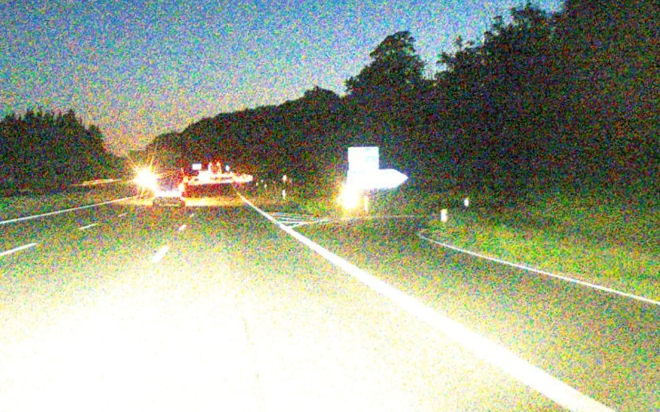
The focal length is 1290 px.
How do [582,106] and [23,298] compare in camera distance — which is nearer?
[23,298]

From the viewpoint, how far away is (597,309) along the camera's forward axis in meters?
17.4

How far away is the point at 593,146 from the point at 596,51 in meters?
4.81

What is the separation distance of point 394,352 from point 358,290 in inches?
291

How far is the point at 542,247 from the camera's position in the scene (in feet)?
92.2

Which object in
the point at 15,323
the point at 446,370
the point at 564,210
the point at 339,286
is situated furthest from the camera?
the point at 564,210

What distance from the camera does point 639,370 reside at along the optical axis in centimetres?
1145

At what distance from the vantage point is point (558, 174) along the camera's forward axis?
4889 cm

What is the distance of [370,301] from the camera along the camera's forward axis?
58.8ft

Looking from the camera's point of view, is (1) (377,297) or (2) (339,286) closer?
(1) (377,297)

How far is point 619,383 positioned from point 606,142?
1329 inches

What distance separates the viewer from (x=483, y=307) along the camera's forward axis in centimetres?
1736

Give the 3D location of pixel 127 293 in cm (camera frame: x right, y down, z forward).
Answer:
(-293, 120, 1857)

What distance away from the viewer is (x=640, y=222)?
34.7 m

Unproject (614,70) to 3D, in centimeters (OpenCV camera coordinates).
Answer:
(1001, -460, 4644)

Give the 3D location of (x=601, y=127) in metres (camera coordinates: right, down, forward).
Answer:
(9.08, -2.51, 44.23)

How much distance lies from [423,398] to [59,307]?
7.69m

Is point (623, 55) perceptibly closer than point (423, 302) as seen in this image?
No

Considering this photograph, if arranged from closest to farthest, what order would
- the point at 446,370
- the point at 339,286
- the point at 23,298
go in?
the point at 446,370 → the point at 23,298 → the point at 339,286

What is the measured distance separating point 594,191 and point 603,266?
19.9 meters

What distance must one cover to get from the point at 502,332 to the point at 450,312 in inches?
94.1

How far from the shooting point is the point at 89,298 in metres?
17.7

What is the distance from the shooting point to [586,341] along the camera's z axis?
540 inches
